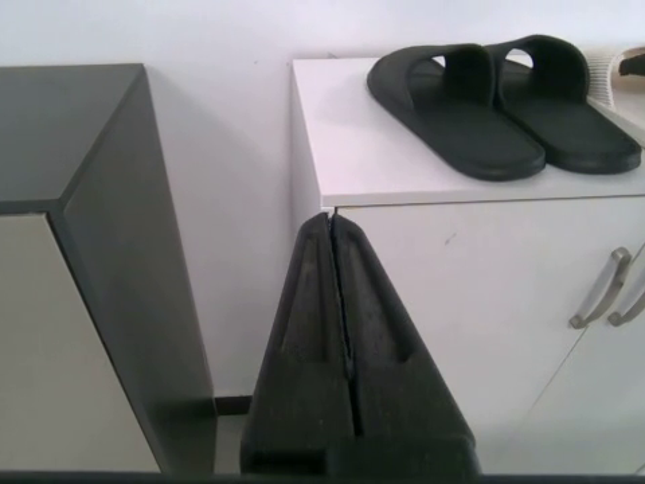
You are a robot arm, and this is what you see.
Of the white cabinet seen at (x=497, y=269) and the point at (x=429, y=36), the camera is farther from the point at (x=429, y=36).
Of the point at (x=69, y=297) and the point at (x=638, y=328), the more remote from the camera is the point at (x=638, y=328).
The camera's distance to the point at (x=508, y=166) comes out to 30 cm.
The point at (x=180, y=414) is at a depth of 59 cm.
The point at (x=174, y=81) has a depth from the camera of 46 cm.
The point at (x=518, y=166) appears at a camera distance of 31 cm.
